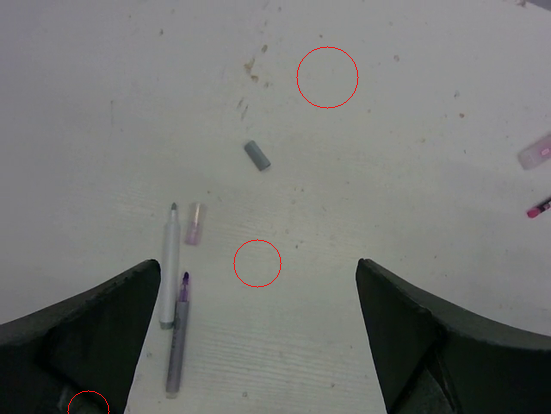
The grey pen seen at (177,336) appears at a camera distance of 29 centimetres.
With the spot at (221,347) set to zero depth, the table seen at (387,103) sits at 8 centimetres.
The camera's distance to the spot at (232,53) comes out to 35 centimetres.
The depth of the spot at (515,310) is 39 centimetres.
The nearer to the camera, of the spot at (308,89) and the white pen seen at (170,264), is the white pen seen at (170,264).
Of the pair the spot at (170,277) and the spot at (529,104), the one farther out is the spot at (529,104).
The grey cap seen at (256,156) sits 33 centimetres from the camera.
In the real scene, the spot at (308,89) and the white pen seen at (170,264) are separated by 23 centimetres, point to point.
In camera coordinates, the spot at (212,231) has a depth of 32 centimetres.
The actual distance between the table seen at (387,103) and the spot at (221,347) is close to 32 centimetres.
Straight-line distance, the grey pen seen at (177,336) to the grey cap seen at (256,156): 18 centimetres.
